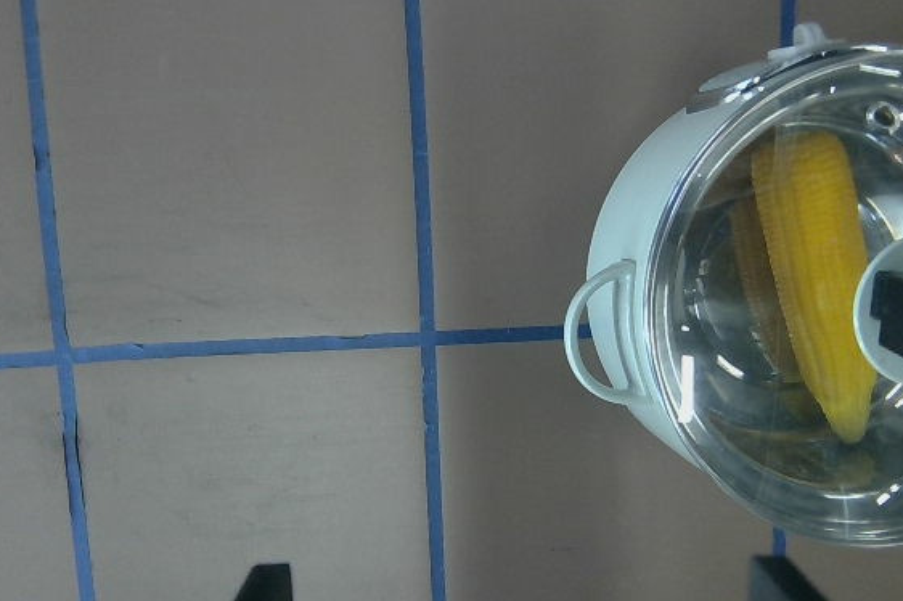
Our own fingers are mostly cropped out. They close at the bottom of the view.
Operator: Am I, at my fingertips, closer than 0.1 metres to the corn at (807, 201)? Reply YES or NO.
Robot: NO
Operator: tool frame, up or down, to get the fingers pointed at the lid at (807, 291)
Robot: up
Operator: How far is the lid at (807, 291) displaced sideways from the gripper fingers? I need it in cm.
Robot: right: 18.1 centimetres
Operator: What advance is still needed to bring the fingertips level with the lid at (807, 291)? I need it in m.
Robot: 0.254 metres
